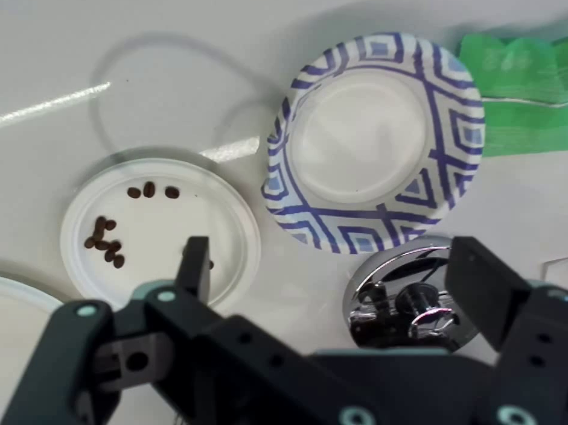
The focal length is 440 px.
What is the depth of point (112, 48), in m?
0.280
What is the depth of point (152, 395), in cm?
41.8
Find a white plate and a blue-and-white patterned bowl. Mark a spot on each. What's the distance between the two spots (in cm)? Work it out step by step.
White plate: pixel (158, 220), depth ≈ 33.7 cm
Blue-and-white patterned bowl: pixel (338, 222), depth ≈ 32.5 cm
Difference in the image plane ≈ 13.4 cm
Depth difference = 33.7 - 32.5 = 1.2 cm
Total distance = √(difference in the image plane² + depth difference²) = √(13.4² + 1.2²) = 13.5 cm
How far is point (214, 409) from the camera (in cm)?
10.0
